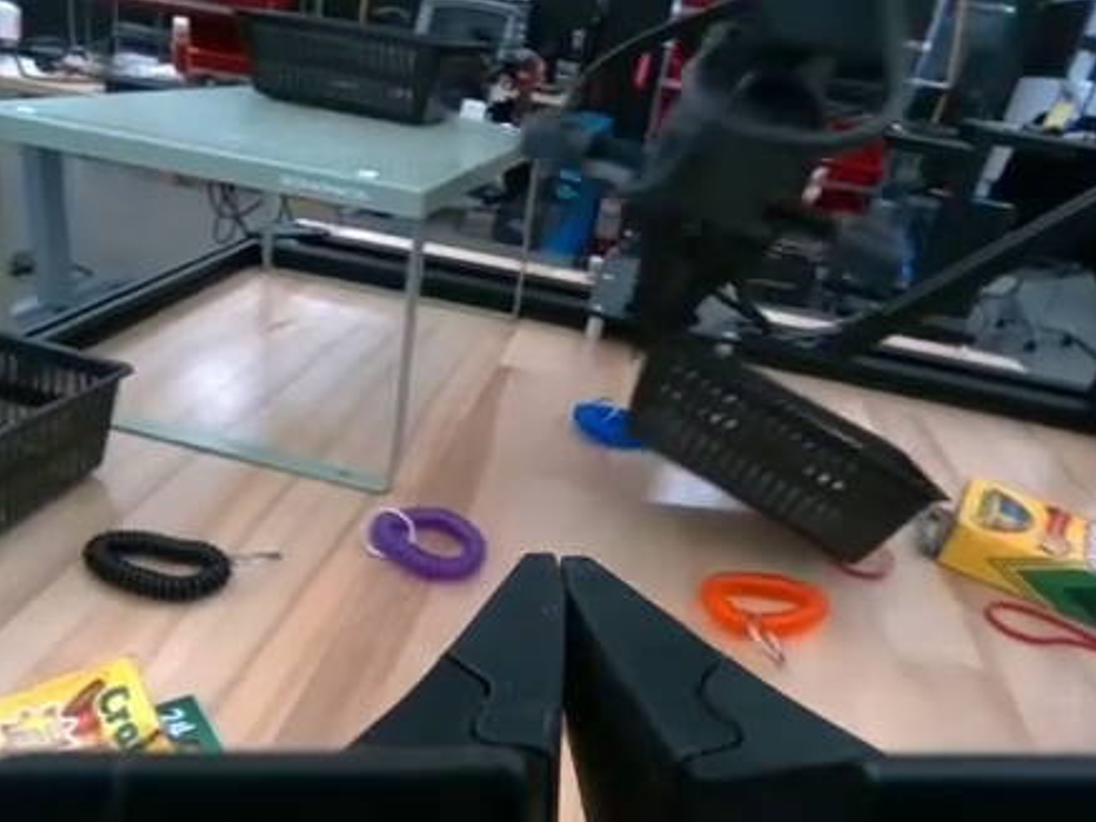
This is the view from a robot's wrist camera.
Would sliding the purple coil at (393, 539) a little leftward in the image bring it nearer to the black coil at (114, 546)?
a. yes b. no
a

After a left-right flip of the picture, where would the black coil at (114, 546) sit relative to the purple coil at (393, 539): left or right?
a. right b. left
a

